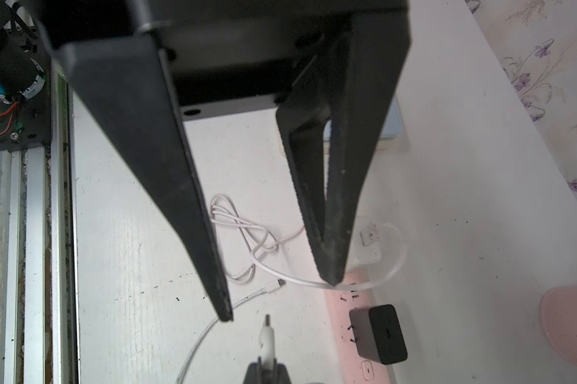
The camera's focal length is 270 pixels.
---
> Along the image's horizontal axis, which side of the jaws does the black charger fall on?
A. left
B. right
B
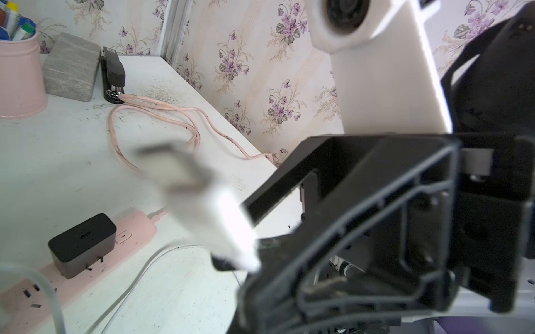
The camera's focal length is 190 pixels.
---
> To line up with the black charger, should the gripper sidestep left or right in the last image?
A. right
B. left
B
